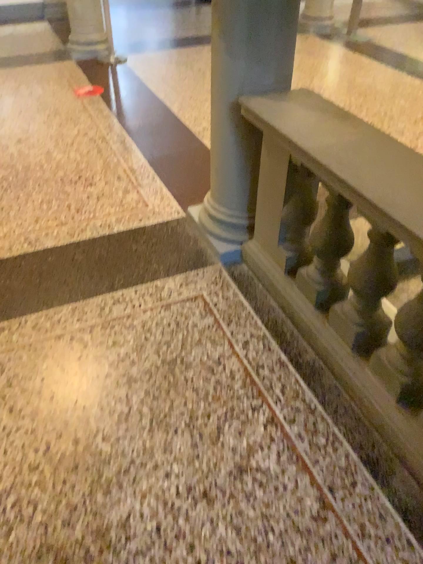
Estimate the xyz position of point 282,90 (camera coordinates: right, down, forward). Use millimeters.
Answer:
(329, -854, 2164)

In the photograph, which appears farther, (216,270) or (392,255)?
(216,270)

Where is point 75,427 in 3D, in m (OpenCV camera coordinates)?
(-0.53, 0.59, 1.83)

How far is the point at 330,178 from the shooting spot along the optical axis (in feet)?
5.10

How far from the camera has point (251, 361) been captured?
208cm

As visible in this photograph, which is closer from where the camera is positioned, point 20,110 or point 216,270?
point 216,270

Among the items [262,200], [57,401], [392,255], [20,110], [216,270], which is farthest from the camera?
[20,110]

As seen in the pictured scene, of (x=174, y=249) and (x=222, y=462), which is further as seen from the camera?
(x=174, y=249)

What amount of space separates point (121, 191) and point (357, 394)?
6.85 feet

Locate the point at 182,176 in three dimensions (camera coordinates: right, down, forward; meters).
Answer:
(-0.20, -0.72, 3.41)

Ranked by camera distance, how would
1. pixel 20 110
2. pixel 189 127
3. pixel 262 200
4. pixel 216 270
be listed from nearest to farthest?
pixel 262 200 < pixel 216 270 < pixel 189 127 < pixel 20 110

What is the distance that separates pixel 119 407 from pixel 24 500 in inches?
18.0

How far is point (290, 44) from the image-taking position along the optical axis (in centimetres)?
214

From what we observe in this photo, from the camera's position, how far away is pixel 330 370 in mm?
2014

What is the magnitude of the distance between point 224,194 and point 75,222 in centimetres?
101

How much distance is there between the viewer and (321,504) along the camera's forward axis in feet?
5.27

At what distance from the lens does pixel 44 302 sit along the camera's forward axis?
7.78ft

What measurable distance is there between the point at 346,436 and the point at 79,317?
132 centimetres

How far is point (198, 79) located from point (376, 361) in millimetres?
3955

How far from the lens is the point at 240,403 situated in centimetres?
191

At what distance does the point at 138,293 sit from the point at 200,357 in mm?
530

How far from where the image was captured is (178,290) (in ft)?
7.97

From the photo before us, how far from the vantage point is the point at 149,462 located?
172 centimetres
